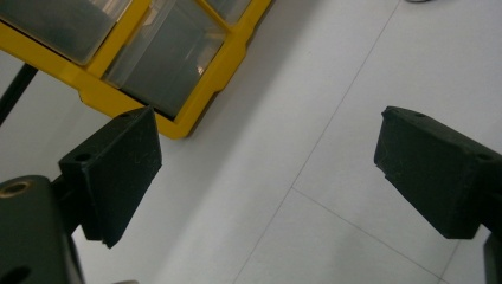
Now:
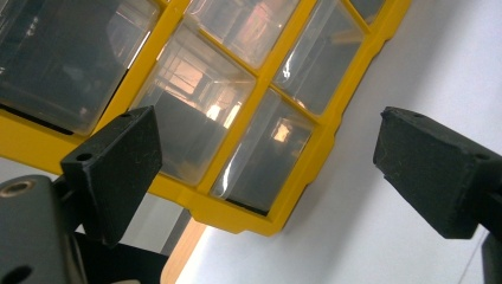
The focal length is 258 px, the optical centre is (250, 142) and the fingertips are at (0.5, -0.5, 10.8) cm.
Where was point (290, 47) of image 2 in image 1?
out of view
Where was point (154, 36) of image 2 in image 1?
out of view
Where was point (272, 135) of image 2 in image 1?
[176, 36]
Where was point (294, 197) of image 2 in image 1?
[200, 102]
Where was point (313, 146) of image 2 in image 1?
[222, 53]
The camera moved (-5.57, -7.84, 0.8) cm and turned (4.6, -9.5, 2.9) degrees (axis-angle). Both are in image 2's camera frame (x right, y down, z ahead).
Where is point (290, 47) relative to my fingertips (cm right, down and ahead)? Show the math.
Same point in image 1: out of view, so can't triangulate
Estimated depth ≈ 24.4 cm
Right of the camera = (x - centre x) * depth / focal length = (290 - 250) * 24.4 / 258 = 3.8 cm
Down from the camera = (y - centre y) * depth / focal length = (47 - 142) * 24.4 / 258 = -9.0 cm
Offset = (right, down, depth) - fingertips = (3.8, -9.0, 24.4) - (0.5, -0.5, 10.8) = (3.3, -8.5, 13.6) cm
Would the fingertips close on that exact spot? no
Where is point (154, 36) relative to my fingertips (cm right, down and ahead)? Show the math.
Same point in image 1: out of view, so can't triangulate
Estimated depth ≈ 19.0 cm
Right of the camera ≈ -7.2 cm
Down from the camera ≈ -7.9 cm
Offset = (right, down, depth) - fingertips = (-7.2, -7.9, 19.0) - (0.5, -0.5, 10.8) = (-7.7, -7.4, 8.2) cm
Would the fingertips close on that exact spot? no
